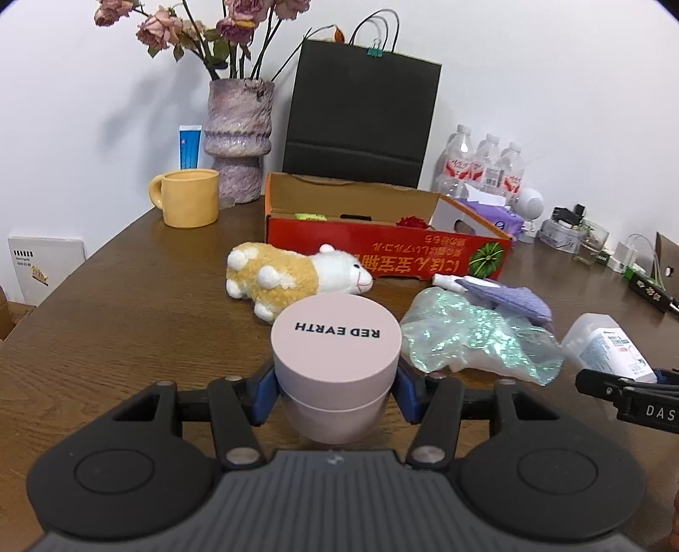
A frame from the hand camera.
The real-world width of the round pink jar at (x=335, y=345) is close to 2 in.
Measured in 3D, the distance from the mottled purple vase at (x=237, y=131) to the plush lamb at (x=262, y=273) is 15 in.
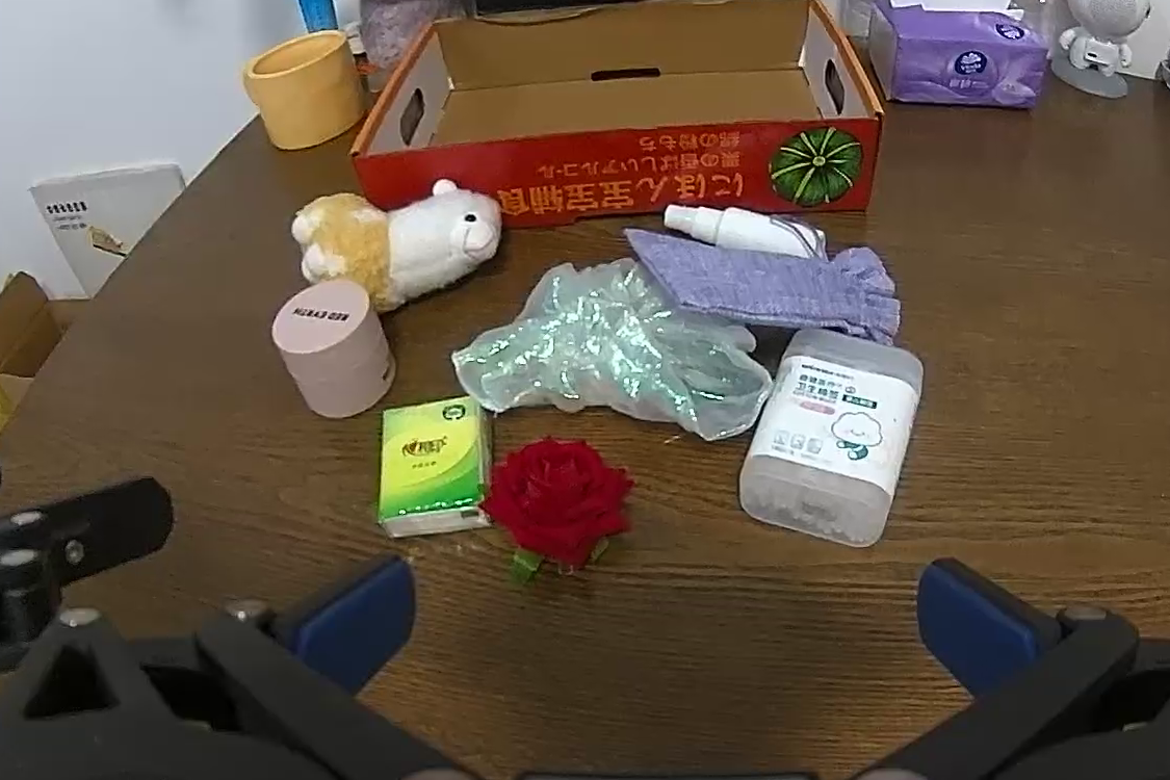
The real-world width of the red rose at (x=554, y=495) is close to 2 in.
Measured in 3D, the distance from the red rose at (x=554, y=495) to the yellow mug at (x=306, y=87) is 18 in.
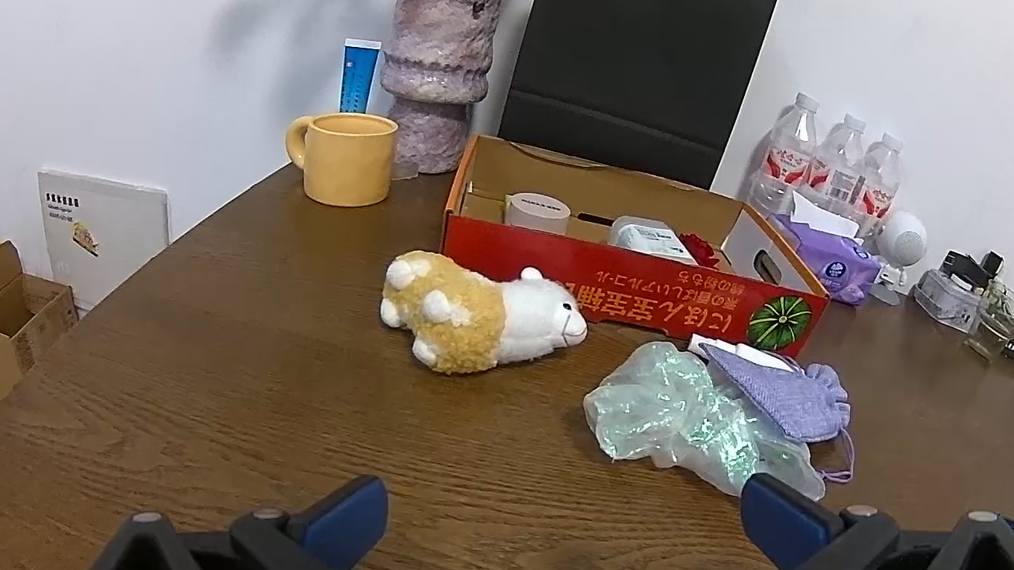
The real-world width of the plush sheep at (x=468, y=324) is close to 2 in.
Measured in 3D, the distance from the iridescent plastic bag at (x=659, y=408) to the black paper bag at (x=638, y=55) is 17 in.
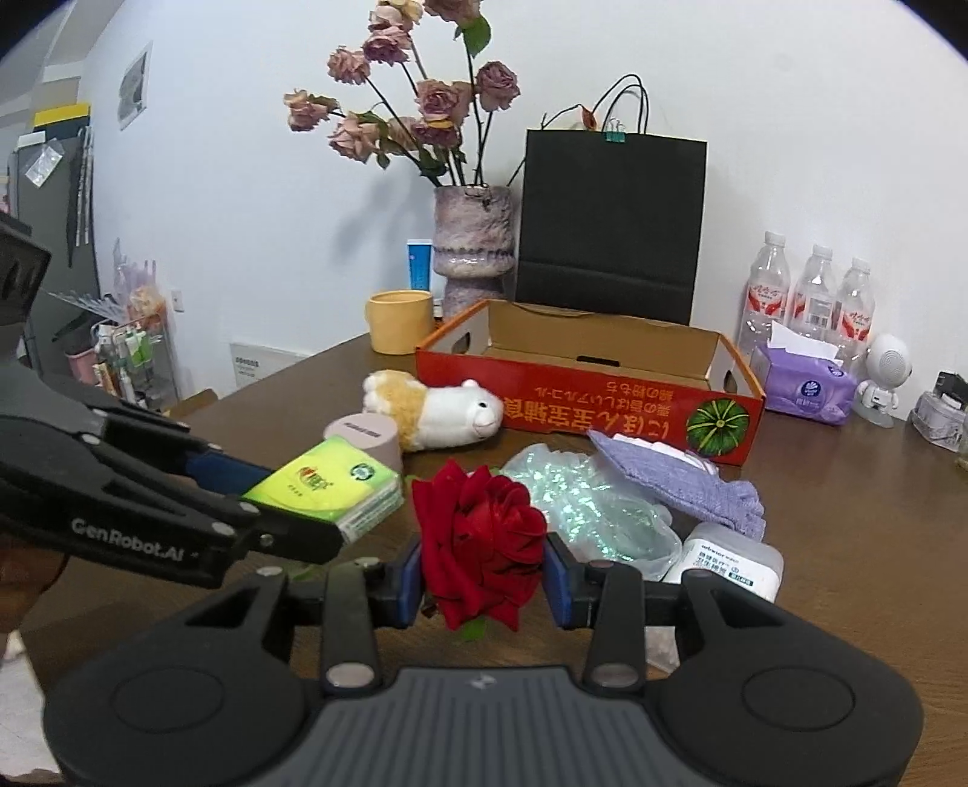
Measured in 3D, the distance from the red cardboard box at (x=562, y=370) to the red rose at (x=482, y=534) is 11 in.
